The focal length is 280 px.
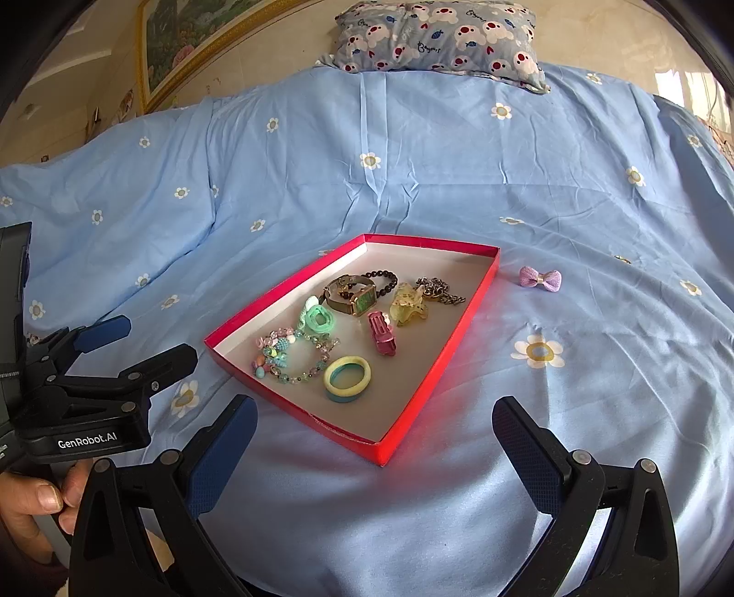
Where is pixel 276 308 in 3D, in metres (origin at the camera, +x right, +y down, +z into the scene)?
(-0.112, -0.008, 0.315)

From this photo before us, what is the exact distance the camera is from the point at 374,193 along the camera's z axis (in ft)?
1.841

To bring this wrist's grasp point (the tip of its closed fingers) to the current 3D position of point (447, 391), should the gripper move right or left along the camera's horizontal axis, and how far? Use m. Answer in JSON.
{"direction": "right", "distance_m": 0.050}

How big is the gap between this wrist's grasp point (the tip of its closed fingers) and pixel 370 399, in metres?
0.071

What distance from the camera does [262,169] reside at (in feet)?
2.166

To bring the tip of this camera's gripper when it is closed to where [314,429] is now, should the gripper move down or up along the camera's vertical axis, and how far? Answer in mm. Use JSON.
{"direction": "down", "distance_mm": 39}

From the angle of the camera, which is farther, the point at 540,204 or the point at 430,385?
the point at 540,204

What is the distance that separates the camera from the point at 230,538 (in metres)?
0.108

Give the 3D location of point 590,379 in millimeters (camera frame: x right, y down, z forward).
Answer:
(165, 49, 164)

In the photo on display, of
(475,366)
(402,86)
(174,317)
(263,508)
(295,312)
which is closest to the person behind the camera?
(263,508)

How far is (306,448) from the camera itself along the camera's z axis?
0.543ft

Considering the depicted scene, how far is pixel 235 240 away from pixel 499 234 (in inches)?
23.30

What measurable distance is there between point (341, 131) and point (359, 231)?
0.264 meters

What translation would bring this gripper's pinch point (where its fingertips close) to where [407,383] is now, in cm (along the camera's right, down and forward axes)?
(2.4, 1.4, 7.4)

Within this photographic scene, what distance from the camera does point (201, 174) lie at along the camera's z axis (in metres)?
0.714

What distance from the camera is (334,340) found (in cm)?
25.6

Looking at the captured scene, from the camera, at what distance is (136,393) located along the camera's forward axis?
0.092 metres

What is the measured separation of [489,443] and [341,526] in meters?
0.094

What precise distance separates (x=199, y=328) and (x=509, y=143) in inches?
25.62

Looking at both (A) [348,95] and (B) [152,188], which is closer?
(A) [348,95]

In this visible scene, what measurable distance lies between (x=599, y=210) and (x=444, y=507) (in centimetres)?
54.4

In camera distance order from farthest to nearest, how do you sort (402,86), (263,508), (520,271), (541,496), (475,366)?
1. (402,86)
2. (520,271)
3. (475,366)
4. (263,508)
5. (541,496)

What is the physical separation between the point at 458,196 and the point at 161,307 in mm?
619

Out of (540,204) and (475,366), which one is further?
(540,204)

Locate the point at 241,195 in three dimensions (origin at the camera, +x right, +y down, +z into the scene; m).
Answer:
(-0.381, -0.346, 0.705)

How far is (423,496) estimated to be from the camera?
0.405 feet

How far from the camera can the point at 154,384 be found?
0.349 ft
